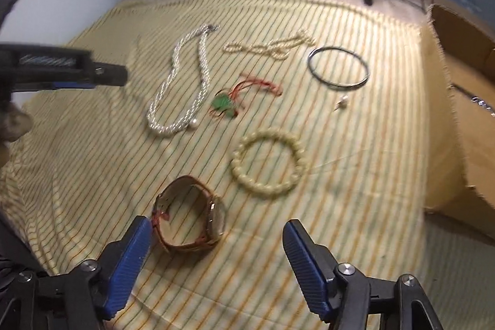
true width of the brown-strap watch: 61mm.
the brown-strap watch seen at (x=190, y=217) / the small earring seen at (x=342, y=104) distance: 171mm.
camera range to the brown-strap watch: 190mm.
